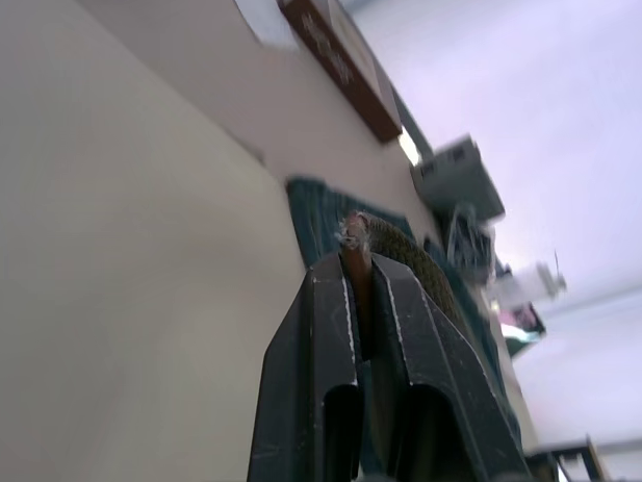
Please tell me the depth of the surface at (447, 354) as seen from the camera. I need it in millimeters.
Roughly 65 millimeters from the viewpoint.

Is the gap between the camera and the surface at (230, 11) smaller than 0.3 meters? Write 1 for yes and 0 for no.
0

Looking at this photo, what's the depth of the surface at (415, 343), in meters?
The depth is 0.064 meters.

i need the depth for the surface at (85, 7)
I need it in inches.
Estimated at 8.4 inches.

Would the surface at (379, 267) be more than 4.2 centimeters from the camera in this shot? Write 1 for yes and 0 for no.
1

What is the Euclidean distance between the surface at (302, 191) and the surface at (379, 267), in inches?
approx 10.1 inches

